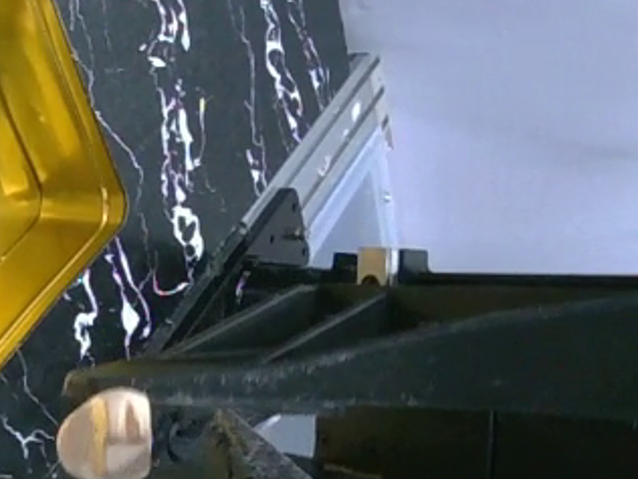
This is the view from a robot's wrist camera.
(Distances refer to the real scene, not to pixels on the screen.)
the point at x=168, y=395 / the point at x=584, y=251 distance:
70.8 cm
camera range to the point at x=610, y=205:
79.7 cm
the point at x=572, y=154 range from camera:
78.1 cm
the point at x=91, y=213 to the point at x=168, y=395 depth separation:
21.5 cm
